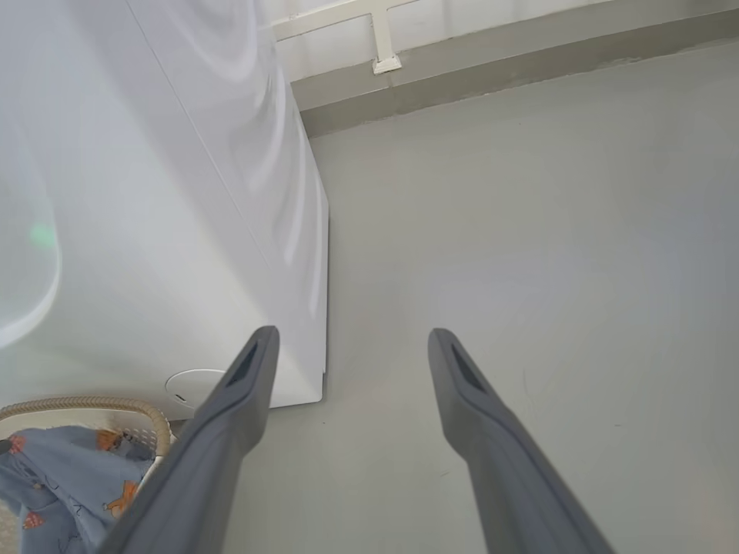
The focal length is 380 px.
**Question:** Give me the range from the camera to pixel 374,409.
**Answer:** 44.2 centimeters

**Question:** checking depth order, pixel 478,101 or pixel 75,445 nearer the camera?
**Answer:** pixel 75,445

**Question:** What's the camera depth reading for pixel 525,342?
**Answer:** 46.3 centimeters

**Question:** Measure the straight-line distance from pixel 172,378 to pixel 75,445.
**Answer:** 9.9 centimeters

**Question:** What's the camera's distance to pixel 120,23?
**Answer:** 18.7 centimeters

**Question:** Please tell me the depth of pixel 172,378 as seen from the camera.
**Answer:** 38.4 centimeters

